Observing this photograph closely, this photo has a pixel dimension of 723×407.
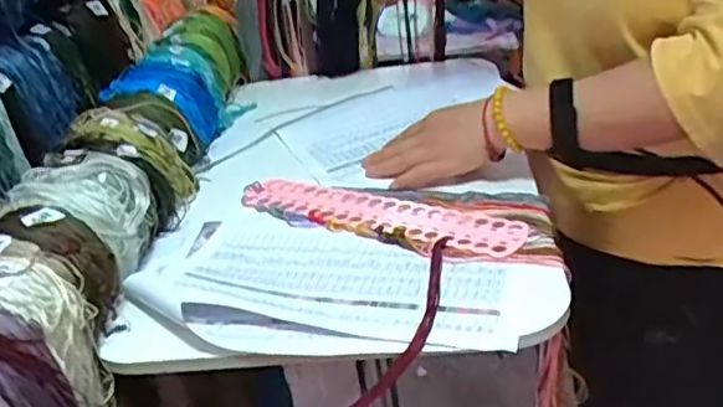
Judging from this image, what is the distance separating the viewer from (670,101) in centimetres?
56.2

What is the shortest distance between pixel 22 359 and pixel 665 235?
2.094 ft

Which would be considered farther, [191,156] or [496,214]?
[191,156]

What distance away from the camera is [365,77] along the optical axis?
0.90 m

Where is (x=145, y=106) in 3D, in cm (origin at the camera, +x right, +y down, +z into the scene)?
(-21.4, -9.7, 70.7)

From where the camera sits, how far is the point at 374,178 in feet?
2.34

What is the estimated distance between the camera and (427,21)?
3.056ft

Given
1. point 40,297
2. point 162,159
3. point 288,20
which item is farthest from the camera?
point 288,20

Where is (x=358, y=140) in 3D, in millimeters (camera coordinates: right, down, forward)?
(-3, -68, 775)

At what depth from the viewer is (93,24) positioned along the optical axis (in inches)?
36.70

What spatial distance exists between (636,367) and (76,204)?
664 millimetres

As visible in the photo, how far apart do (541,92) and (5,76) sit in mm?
551

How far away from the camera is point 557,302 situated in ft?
1.74

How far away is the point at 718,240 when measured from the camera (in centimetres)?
76.8

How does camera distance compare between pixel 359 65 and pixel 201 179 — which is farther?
pixel 359 65

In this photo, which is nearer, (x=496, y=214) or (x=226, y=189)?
(x=496, y=214)

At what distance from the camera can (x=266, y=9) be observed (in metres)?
0.91

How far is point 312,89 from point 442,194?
1.034 feet

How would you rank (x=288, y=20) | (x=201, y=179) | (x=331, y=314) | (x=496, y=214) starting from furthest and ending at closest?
(x=288, y=20) > (x=201, y=179) > (x=496, y=214) > (x=331, y=314)

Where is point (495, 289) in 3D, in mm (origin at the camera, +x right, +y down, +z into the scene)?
(103, 66, 547)

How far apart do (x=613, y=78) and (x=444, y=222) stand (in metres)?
0.18

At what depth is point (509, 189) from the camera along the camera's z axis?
64.6 cm

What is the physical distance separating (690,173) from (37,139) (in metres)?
0.70
